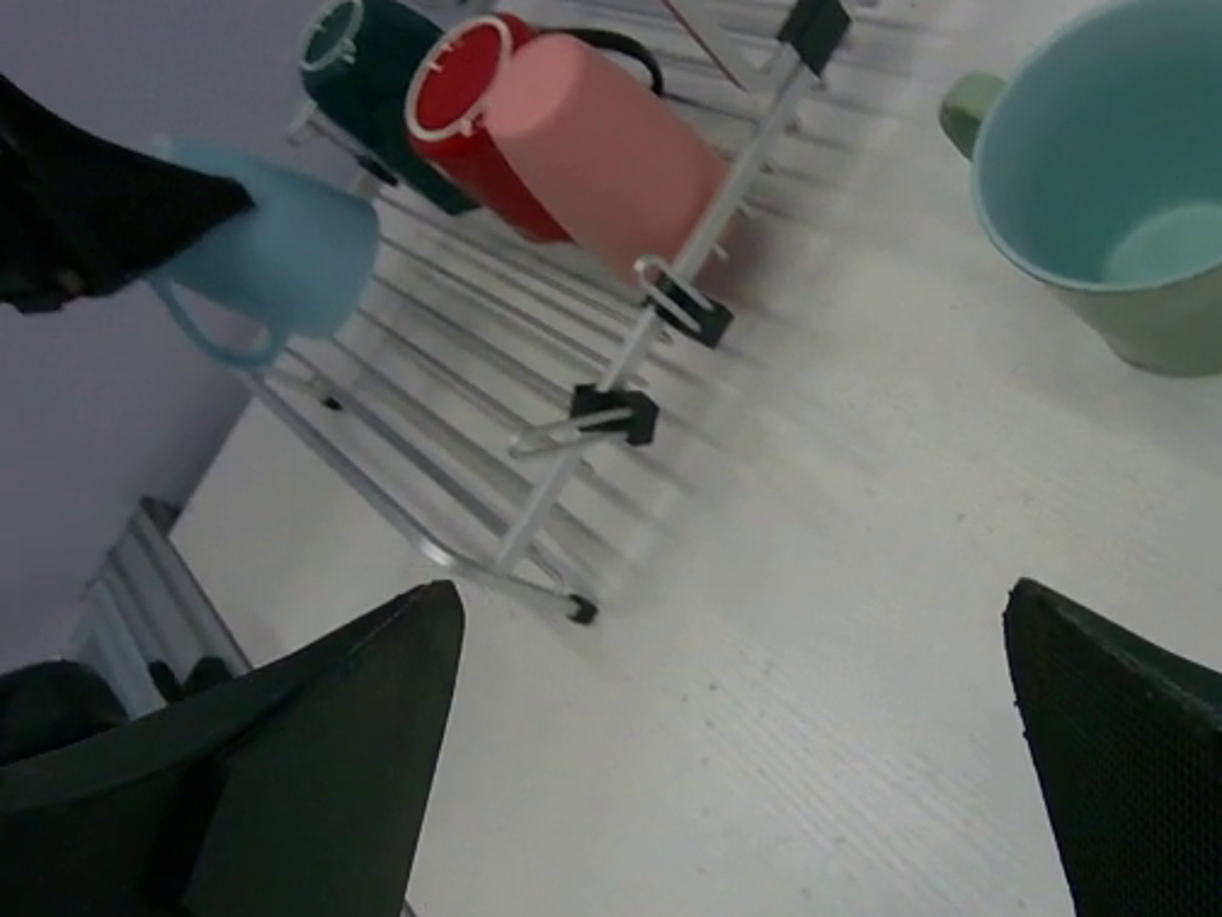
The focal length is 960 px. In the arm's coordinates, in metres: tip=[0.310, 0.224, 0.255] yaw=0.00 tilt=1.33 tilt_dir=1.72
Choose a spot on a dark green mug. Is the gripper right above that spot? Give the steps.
Dark green mug: pixel (364, 42)
Going straight down, the gripper lands at: (1092, 747)
Error right in the picture ≈ -0.270 m
Error up in the picture ≈ 0.343 m
Picture right, in the arm's axes = (cos(yaw), sin(yaw)) = (cos(0.00), sin(0.00)) = (1.000, 0.000)
Picture up, in the arm's axes = (-sin(yaw), cos(yaw)) = (0.000, 1.000)
Move = error right × picture right + error up × picture up = -0.270 × (1.000, 0.000) + 0.343 × (0.000, 1.000) = (-0.270, 0.343) m
New position = tip + move = (0.310, 0.224) + (-0.270, 0.343) = (0.040, 0.567) m
Length of the move = √((-0.270)² + 0.343²) = 0.437 m
Lined up (within 0.02 m)? 0.437 ≥ 0.02, so no
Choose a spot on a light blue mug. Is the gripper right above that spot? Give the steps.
Light blue mug: pixel (1150, 158)
Going straight down, the gripper lands at: (1092, 747)
Error right in the picture ≈ 0.061 m
Error up in the picture ≈ 0.200 m
Picture right, in the arm's axes = (cos(yaw), sin(yaw)) = (cos(0.00), sin(0.00)) = (1.000, 0.000)
Picture up, in the arm's axes = (-sin(yaw), cos(yaw)) = (0.000, 1.000)
Move = error right × picture right + error up × picture up = 0.061 × (1.000, 0.000) + 0.200 × (0.000, 1.000) = (0.061, 0.200) m
New position = tip + move = (0.310, 0.224) + (0.061, 0.200) = (0.371, 0.424) m
Length of the move = √(0.061² + 0.200²) = 0.209 m
Lined up (within 0.02 m)? 0.209 ≥ 0.02, so no
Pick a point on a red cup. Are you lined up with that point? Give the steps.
Red cup: pixel (444, 98)
Going straight down, the gripper lands at: (1092, 747)
Error right in the picture ≈ -0.228 m
Error up in the picture ≈ 0.302 m
Picture right, in the arm's axes = (cos(yaw), sin(yaw)) = (cos(0.00), sin(0.00)) = (1.000, 0.000)
Picture up, in the arm's axes = (-sin(yaw), cos(yaw)) = (0.000, 1.000)
Move = error right × picture right + error up × picture up = -0.228 × (1.000, 0.000) + 0.302 × (0.000, 1.000) = (-0.228, 0.302) m
New position = tip + move = (0.310, 0.224) + (-0.228, 0.302) = (0.082, 0.526) m
Length of the move = √((-0.228)² + 0.302²) = 0.378 m
Lined up (within 0.02 m)? 0.378 ≥ 0.02, so no
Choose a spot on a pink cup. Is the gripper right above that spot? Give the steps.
Pink cup: pixel (624, 171)
Going straight down, the gripper lands at: (1092, 747)
Error right in the picture ≈ -0.132 m
Error up in the picture ≈ 0.230 m
Picture right, in the arm's axes = (cos(yaw), sin(yaw)) = (cos(0.00), sin(0.00)) = (1.000, 0.000)
Picture up, in the arm's axes = (-sin(yaw), cos(yaw)) = (0.000, 1.000)
Move = error right × picture right + error up × picture up = -0.132 × (1.000, 0.000) + 0.230 × (0.000, 1.000) = (-0.132, 0.230) m
New position = tip + move = (0.310, 0.224) + (-0.132, 0.230) = (0.178, 0.454) m
Length of the move = √((-0.132)² + 0.230²) = 0.265 m
Lined up (within 0.02 m)? 0.265 ≥ 0.02, so no
